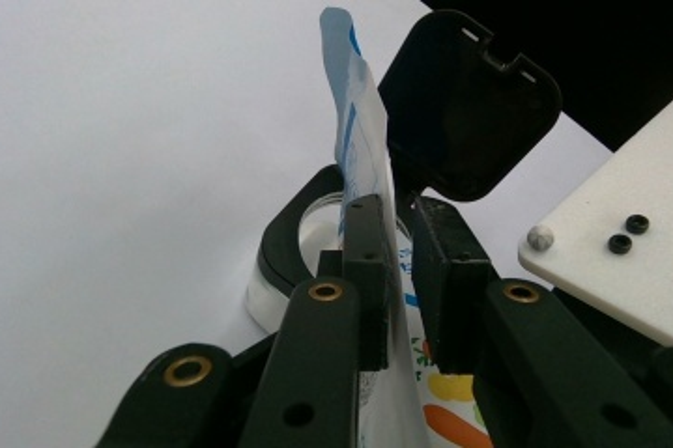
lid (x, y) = (x=466, y=103)
